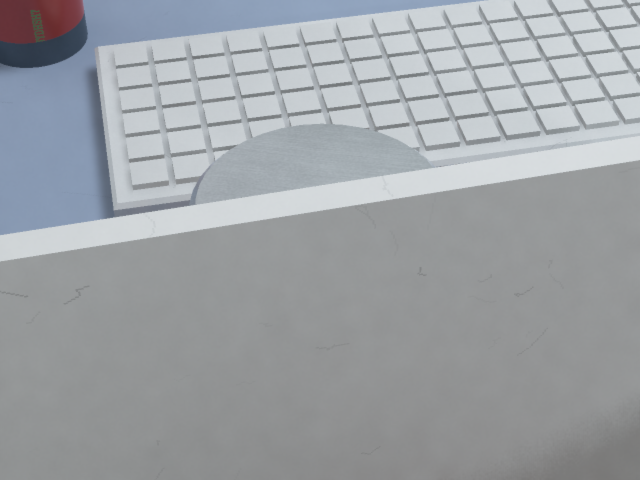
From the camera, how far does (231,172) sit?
37.8cm

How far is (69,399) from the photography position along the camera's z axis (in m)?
0.269

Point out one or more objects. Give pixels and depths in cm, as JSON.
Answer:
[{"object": "keyboard", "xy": [373, 81], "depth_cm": 63.8}]

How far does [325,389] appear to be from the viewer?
0.933 ft

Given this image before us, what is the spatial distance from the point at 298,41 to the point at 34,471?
0.413m

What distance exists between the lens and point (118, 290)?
0.252 metres

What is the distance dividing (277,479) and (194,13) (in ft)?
1.491

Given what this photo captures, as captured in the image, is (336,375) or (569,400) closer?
(336,375)

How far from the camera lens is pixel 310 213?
250 mm

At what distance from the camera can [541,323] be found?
0.938 feet

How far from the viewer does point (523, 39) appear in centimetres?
66.2

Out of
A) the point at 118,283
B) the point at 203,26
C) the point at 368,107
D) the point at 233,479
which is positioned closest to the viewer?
the point at 118,283

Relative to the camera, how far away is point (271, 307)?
0.264m

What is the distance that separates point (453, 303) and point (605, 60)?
39.9 centimetres

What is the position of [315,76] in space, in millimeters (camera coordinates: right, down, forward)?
(-2, -80, 643)

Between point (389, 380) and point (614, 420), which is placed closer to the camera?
point (389, 380)

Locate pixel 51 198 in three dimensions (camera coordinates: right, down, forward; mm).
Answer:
(-122, -19, 599)

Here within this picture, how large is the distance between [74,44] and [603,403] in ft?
1.458
